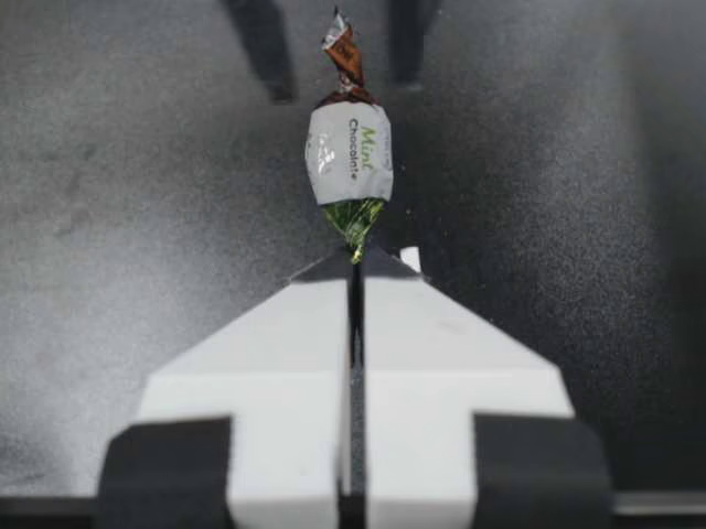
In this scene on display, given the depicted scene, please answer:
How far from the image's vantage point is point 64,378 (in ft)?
1.21

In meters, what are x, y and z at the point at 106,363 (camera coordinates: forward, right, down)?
(0.369, -0.128, 0.047)

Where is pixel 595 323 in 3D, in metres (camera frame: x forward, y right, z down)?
(0.342, 0.119, 0.024)

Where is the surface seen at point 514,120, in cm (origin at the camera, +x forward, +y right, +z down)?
(38.4, 9.0, -8.4)

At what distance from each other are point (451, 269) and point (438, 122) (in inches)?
3.42

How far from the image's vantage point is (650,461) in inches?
12.54

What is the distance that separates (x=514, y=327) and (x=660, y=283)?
2.93 inches

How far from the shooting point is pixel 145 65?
430 millimetres

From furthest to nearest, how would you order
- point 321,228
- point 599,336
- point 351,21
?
point 351,21
point 321,228
point 599,336

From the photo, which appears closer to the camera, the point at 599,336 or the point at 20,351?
the point at 599,336

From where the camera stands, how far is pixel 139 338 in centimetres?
37.1

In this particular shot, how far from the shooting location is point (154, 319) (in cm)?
37.4

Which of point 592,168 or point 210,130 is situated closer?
point 592,168

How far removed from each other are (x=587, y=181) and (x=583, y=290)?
0.198 ft

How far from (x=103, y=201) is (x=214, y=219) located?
0.226ft

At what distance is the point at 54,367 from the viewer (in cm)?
37.2

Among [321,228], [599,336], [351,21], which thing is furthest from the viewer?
[351,21]

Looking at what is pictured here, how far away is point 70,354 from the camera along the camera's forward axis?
374 millimetres

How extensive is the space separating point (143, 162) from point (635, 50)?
285 millimetres

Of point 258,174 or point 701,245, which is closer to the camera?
point 701,245

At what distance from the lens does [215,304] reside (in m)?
0.37

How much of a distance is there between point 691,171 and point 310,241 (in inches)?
7.91

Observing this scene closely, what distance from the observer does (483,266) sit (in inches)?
14.11
